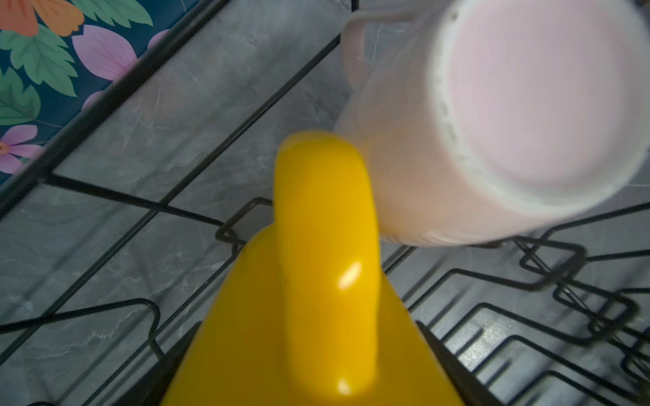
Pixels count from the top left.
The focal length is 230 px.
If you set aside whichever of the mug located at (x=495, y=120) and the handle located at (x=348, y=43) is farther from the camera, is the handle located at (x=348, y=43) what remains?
No.

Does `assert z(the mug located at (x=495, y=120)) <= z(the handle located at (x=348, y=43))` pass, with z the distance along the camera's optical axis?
Yes.

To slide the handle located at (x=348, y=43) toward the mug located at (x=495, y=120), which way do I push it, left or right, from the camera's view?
Right.

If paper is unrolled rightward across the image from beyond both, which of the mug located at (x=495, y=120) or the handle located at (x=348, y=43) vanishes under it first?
The handle.

